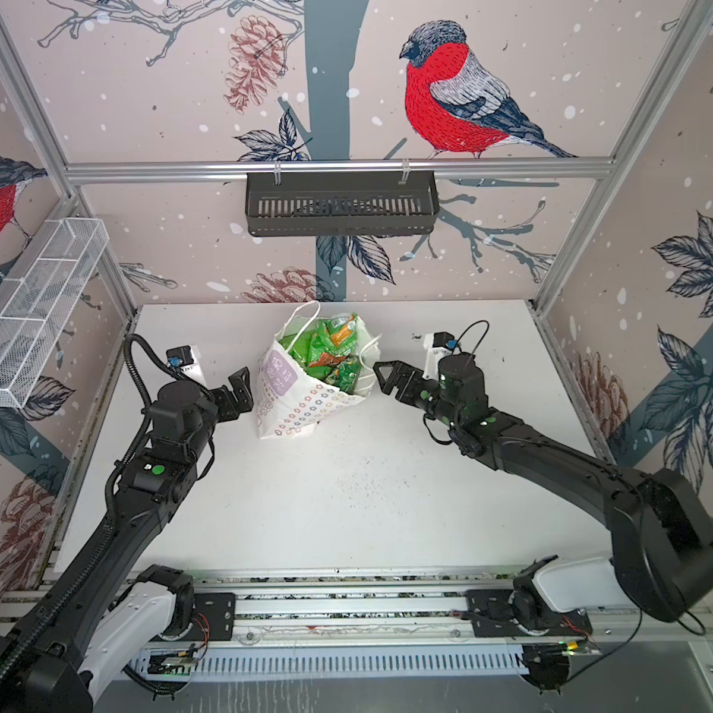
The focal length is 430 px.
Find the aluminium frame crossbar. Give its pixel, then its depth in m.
(80, 170), 0.935 m
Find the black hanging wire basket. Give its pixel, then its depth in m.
(307, 204), 1.076 m
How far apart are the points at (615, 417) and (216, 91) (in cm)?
110.2
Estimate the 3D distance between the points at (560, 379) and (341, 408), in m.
0.61
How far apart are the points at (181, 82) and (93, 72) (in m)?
0.16
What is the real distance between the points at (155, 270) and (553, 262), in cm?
107.5
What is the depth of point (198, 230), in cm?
108.2
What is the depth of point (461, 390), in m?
0.66
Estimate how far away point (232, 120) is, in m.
0.89
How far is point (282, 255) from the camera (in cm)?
114.3
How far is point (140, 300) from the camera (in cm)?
124.9
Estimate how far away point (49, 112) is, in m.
0.86
